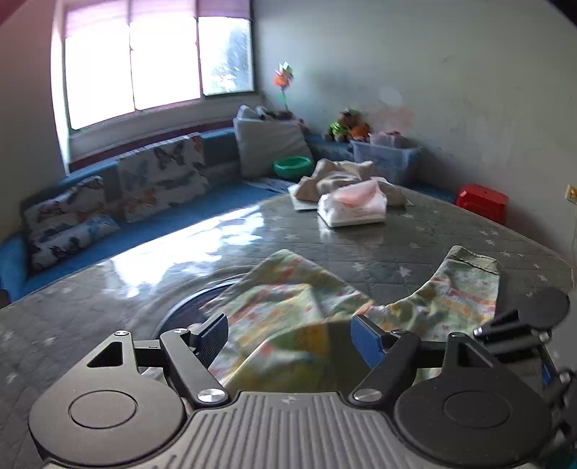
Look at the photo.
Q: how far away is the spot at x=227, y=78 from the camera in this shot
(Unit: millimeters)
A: 2411 mm.
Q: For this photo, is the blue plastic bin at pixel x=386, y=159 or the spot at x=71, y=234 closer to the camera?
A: The spot at x=71, y=234.
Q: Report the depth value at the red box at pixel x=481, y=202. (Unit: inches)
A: 45.5 in.
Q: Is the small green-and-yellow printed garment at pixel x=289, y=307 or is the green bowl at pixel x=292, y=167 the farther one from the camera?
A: The green bowl.
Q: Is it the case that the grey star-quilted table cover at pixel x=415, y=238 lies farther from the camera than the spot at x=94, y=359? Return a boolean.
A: True
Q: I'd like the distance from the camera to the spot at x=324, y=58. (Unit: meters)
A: 1.844 m.
